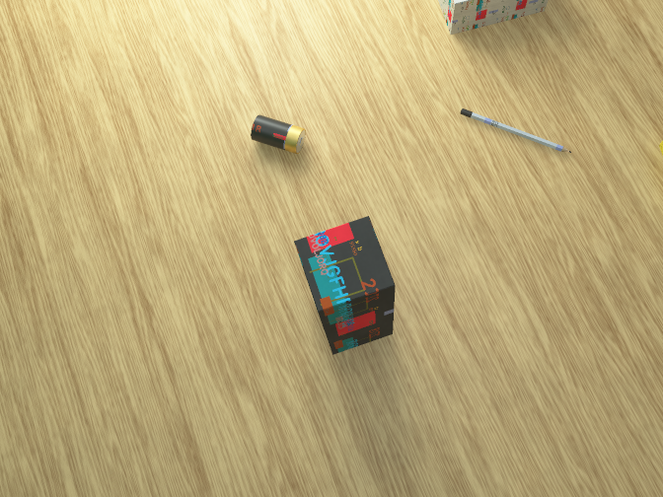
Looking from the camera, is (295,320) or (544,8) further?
(544,8)

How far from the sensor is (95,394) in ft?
2.858

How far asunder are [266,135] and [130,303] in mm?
261

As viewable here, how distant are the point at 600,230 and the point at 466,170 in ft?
0.573

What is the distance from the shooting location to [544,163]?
925 mm

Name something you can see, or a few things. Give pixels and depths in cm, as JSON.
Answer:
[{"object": "battery", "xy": [278, 134], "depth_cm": 92.6}, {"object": "box", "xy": [349, 283], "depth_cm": 67.4}, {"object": "pencil", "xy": [513, 130], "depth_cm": 93.4}]

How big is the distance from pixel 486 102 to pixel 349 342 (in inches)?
14.26

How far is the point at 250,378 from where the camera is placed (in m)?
0.865

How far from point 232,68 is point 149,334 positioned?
0.366 metres

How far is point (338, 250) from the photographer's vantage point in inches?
26.96

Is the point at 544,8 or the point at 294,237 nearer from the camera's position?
the point at 294,237

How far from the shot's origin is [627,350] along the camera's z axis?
0.847 metres

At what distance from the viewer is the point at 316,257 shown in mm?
684

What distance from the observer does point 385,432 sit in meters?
0.836

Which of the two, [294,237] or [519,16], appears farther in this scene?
[519,16]

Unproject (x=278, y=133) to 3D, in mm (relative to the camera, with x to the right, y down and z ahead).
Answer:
(-65, -141, 926)

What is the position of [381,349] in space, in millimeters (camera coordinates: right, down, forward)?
(57, 116, 866)

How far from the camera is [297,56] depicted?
3.268 feet
